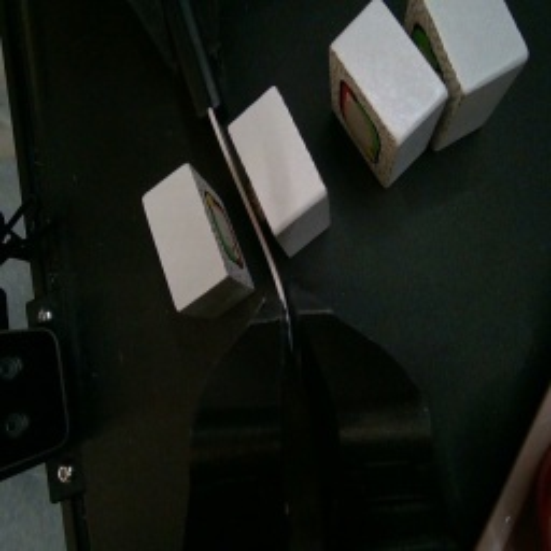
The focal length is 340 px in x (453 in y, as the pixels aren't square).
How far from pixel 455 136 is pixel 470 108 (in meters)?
0.02

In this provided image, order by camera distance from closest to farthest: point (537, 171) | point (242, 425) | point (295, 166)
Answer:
point (242, 425)
point (295, 166)
point (537, 171)

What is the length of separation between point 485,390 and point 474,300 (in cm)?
2.9

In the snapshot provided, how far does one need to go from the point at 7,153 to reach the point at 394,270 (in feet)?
0.73

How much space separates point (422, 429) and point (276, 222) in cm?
6.9

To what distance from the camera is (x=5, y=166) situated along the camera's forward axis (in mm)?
195

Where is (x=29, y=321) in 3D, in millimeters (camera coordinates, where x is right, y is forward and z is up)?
(-134, 181, -19)

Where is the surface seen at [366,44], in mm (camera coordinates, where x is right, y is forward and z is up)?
(33, 124, 63)

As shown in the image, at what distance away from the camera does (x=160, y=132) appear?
0.594ft

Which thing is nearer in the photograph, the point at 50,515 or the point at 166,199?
the point at 166,199

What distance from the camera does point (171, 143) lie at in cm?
17.9

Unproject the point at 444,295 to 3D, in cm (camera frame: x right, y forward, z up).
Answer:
(7.3, 14.7, -0.7)

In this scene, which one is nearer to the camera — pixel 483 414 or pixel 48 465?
pixel 483 414

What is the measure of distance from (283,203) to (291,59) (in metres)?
0.08

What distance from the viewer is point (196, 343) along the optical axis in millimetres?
164

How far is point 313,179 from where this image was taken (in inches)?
4.69

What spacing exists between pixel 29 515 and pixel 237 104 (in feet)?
0.62

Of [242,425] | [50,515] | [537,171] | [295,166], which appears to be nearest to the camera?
[242,425]

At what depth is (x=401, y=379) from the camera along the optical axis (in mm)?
84

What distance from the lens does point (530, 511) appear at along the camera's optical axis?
0.394ft

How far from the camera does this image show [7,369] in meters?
0.15

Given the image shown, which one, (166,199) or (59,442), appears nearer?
(166,199)

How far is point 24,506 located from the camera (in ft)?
0.56
